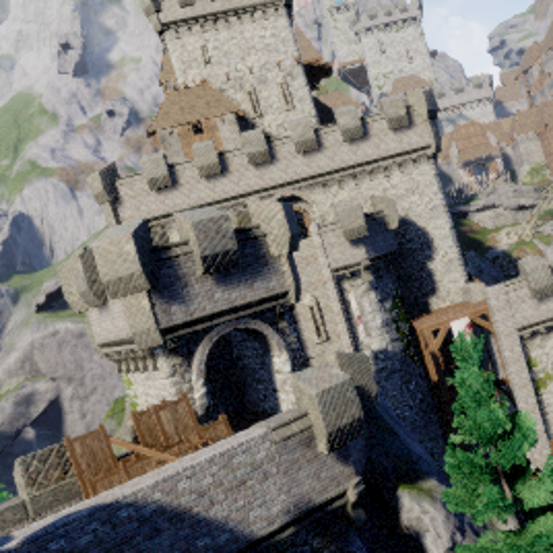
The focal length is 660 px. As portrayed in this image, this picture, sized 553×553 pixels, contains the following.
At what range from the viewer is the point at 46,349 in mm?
83552

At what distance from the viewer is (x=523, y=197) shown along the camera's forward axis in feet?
238

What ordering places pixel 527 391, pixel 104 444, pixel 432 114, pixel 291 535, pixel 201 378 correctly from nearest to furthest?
pixel 291 535, pixel 104 444, pixel 201 378, pixel 527 391, pixel 432 114

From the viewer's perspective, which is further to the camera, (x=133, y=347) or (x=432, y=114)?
(x=432, y=114)

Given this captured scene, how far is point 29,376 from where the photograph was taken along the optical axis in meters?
85.2

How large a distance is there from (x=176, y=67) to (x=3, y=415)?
4605cm

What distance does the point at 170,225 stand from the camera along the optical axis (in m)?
42.3

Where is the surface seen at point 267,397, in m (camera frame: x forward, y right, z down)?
(25.96, -0.10, 4.53)

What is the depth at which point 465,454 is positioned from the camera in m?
16.3

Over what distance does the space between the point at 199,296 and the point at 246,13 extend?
38.2 meters

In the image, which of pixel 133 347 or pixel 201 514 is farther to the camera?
pixel 133 347

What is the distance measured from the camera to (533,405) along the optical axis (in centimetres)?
3503

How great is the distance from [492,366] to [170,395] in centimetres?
2313

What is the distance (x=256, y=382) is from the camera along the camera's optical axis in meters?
26.4

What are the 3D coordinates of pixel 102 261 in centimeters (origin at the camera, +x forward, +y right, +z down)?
(2180, -505, -55)

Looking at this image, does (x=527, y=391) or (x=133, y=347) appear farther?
(x=527, y=391)

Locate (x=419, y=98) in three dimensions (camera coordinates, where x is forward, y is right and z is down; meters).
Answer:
(40.79, 9.30, -11.48)

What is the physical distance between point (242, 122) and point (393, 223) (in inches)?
792

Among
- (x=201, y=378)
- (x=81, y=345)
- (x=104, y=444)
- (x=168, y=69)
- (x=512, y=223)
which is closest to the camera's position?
(x=104, y=444)

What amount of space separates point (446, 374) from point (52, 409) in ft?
187

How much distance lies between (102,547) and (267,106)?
42720 mm

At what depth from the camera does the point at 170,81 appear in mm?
67404

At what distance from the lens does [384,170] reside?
136ft
